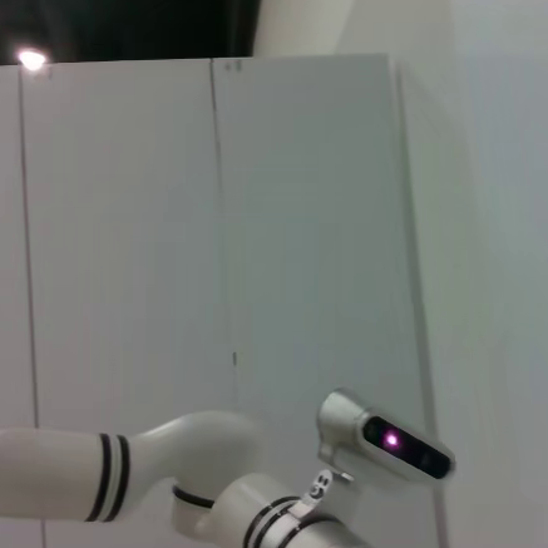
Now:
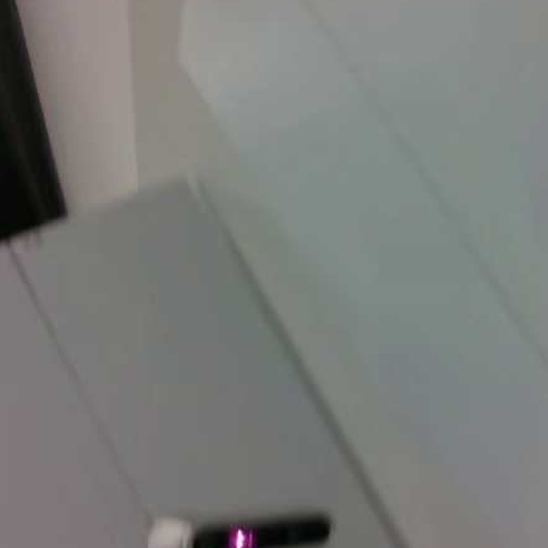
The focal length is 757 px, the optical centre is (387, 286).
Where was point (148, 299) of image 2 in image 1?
[311, 157]
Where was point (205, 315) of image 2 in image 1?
[353, 192]
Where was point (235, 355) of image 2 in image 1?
[365, 239]
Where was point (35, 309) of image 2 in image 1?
[214, 125]
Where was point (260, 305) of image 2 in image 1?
[404, 203]
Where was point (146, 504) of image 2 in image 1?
[241, 334]
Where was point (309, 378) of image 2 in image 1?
[420, 286]
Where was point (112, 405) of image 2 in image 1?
[246, 237]
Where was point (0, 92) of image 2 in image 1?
out of view
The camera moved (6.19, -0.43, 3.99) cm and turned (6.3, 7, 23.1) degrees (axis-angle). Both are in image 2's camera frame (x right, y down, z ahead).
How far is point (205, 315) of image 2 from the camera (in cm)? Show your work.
Match in image 1: (353, 192)
Lens distortion: small
With the camera's turn undone = (353, 192) rotated by (-6.3, -7, -23.1) degrees = (244, 312)
Parallax in x = 244 - 205 = 39 px
Pixels from centre = 244 - 387 = -143 px
Depth = (focal length · move right - pixels from centre · move ahead) / parallax = (757 · 6.19 - (-143) · 3.99) / 39 = (4685.83 - (-570.57)) / 39 = 5256.4 / 39 = 134.8 cm
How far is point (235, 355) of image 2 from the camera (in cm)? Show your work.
Match in image 1: (365, 239)
Lens distortion: small
With the camera's turn undone = (365, 239) rotated by (-6.3, -7, -23.1) degrees = (274, 351)
Parallax in x = 274 - 235 = 39 px
Pixels from centre = 274 - 387 = -113 px
Depth = (focal length · move right - pixels from centre · move ahead) / parallax = (757 · 6.19 - (-113) · 3.99) / 39 = (4685.83 - (-450.87)) / 39 = 5136.7 / 39 = 131.7 cm
